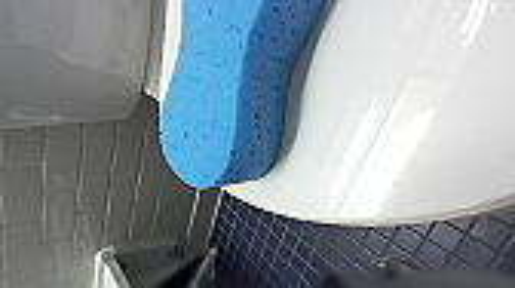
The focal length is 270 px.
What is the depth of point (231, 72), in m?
0.20
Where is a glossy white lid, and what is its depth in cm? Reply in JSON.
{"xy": [396, 157], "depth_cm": 16.9}
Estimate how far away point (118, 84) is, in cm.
45.3
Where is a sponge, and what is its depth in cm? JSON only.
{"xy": [246, 35], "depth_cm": 18.9}
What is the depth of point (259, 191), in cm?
25.8
